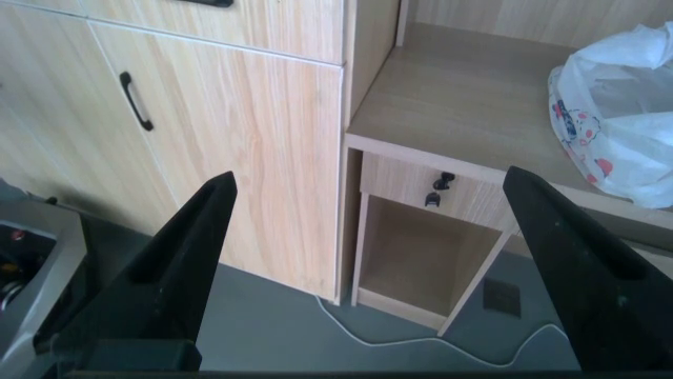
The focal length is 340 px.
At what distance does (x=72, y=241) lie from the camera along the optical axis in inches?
35.79

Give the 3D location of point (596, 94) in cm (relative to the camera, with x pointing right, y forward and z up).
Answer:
(46.4, 60.7, 19.1)

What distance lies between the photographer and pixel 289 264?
35.79 inches

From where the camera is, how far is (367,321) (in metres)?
1.02

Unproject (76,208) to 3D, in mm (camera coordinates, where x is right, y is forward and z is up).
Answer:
(-867, 1140, -25)

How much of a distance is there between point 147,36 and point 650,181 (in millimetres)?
713

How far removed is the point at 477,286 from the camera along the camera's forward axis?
108.9 cm

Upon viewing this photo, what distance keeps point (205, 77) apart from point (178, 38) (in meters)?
0.07

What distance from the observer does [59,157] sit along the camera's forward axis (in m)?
0.91

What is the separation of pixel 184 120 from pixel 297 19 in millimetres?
316

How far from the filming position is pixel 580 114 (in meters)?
0.49

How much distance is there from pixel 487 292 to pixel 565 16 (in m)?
0.77

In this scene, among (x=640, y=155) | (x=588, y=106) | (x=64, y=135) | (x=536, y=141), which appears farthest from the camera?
(x=64, y=135)

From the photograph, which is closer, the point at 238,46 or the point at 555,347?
the point at 238,46

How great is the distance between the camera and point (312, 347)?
972mm

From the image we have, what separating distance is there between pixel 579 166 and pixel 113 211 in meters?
1.19

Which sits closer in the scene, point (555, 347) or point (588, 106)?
point (588, 106)

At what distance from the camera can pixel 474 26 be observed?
2.463ft

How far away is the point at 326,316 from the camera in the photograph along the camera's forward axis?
102.5 centimetres

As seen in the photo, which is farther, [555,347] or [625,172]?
[555,347]

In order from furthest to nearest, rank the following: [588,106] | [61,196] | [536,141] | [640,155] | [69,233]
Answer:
[61,196], [69,233], [536,141], [588,106], [640,155]

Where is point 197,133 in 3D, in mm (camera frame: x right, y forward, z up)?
(-262, 646, 128)

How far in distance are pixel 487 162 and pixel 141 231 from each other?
103.8cm
